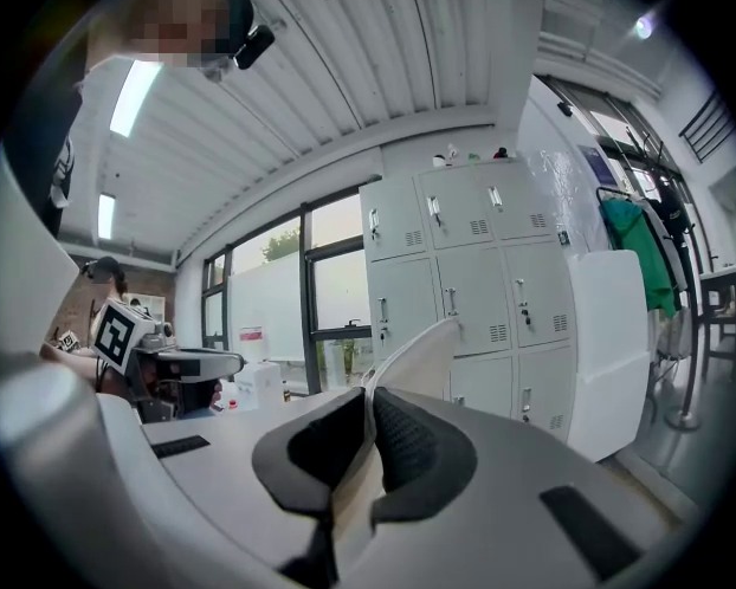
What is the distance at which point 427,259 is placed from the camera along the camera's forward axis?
76.9 cm

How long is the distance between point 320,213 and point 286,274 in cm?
86.3

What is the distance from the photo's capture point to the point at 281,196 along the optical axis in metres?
1.931

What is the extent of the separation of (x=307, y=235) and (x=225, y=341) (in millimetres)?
2178

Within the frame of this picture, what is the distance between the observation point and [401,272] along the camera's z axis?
80.4 centimetres

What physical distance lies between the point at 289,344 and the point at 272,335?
0.310 m

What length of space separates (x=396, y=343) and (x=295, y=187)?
2.068 meters

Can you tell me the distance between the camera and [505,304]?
63.4 centimetres

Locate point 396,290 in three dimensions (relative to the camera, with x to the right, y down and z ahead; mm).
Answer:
(131, -19, 802)

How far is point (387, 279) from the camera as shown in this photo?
82.3 centimetres

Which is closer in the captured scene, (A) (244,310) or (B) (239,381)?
(B) (239,381)

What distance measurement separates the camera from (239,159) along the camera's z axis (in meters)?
1.509

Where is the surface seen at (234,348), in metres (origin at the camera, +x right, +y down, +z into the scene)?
(-2.073, 0.835, 2.353)

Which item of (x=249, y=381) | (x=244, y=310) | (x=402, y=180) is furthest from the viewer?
(x=244, y=310)

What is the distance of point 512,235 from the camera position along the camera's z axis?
2.124 feet

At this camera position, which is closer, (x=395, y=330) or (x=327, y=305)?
(x=395, y=330)

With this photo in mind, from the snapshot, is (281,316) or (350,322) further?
(281,316)

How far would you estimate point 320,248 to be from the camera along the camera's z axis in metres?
1.901

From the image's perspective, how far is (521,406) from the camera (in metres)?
0.551

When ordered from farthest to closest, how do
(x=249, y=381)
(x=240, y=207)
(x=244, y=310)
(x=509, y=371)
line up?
(x=244, y=310) > (x=240, y=207) > (x=249, y=381) > (x=509, y=371)

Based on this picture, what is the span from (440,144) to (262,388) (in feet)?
8.684

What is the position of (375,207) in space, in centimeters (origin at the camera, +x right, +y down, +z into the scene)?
(4.0, -45.8, 89.0)

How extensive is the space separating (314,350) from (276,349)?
60.1 centimetres
